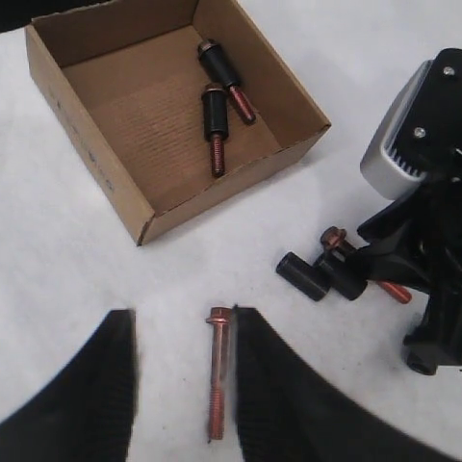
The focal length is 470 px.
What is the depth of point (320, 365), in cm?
31.1
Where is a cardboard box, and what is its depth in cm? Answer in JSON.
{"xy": [92, 144], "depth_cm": 29.7}
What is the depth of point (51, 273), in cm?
29.5
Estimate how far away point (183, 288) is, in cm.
31.1
